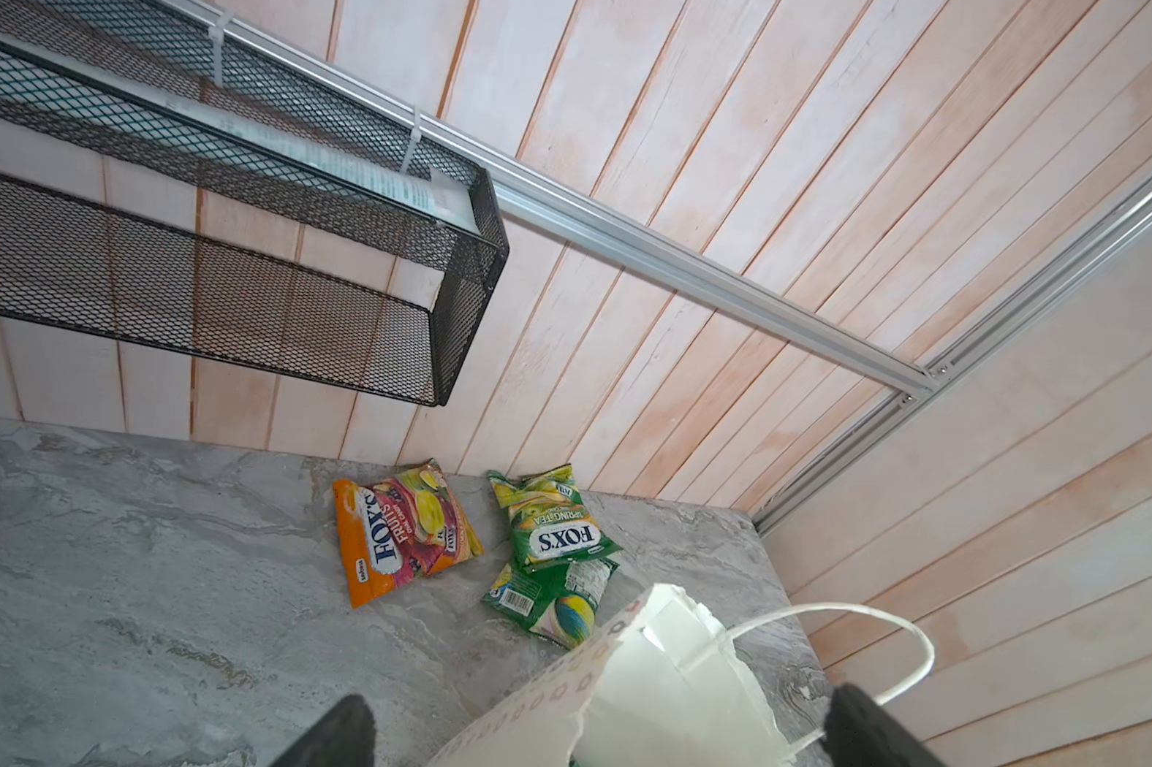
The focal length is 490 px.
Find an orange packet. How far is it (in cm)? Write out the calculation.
Pixel: (401, 521)
Edges: (377, 483), (416, 576)
Apparent size = √((416 − 377)² + (576 − 483)²) = 101 px
Real size ≈ 10.7 cm
Depth = focal length × real size ÷ apparent size = 490 × 10.7 ÷ 101 = 51.9 cm
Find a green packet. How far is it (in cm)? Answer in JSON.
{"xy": [557, 536], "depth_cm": 61.8}
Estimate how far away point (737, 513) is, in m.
0.954
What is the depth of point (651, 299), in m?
0.557
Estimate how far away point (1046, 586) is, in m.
0.651
